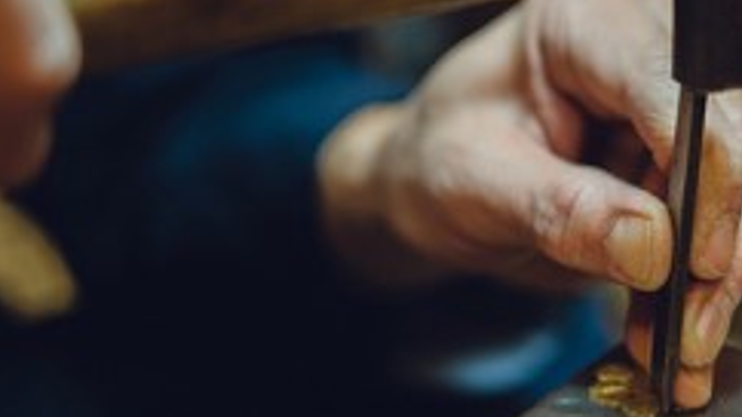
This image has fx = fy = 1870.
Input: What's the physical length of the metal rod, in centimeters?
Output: 9.0
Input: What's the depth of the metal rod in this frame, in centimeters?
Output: 52.4
